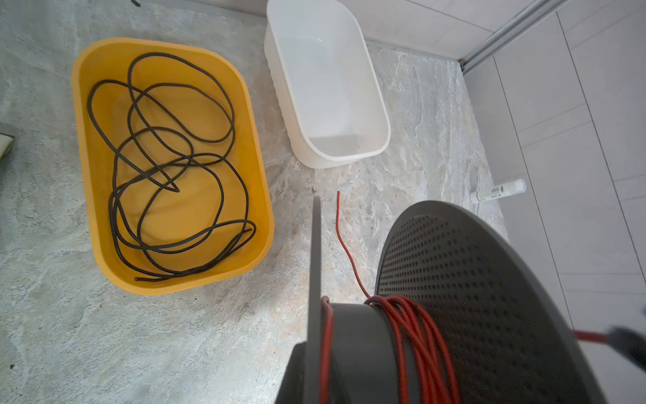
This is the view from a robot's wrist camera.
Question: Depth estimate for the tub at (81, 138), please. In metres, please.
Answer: about 0.204 metres

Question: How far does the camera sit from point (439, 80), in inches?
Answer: about 24.5 inches

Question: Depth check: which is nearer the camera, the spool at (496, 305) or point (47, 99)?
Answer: the spool at (496, 305)

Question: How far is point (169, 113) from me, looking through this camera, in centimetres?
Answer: about 29.9 centimetres

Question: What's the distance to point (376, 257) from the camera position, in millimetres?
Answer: about 413 millimetres

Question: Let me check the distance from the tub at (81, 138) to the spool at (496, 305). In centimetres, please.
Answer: about 31.3 centimetres

